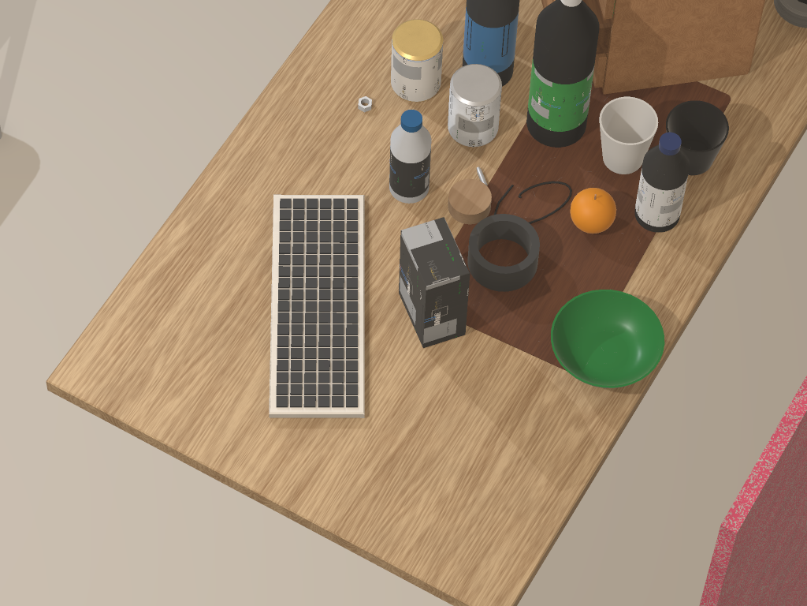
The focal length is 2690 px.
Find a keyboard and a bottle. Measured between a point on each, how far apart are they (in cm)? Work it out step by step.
Keyboard: at (317, 307), depth ≈ 374.2 cm
Bottle: at (410, 158), depth ≈ 375.6 cm
Gap in the image plane ≈ 24.4 cm
Depth gap = 375.6 − 374.2 = 1.4 cm
Straight-line distance = √(gap in the image plane² + depth gap²) = √(24.4² + 1.4²) = 24.4 cm
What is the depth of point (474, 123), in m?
3.849
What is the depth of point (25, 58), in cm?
511.1
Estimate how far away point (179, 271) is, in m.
3.784
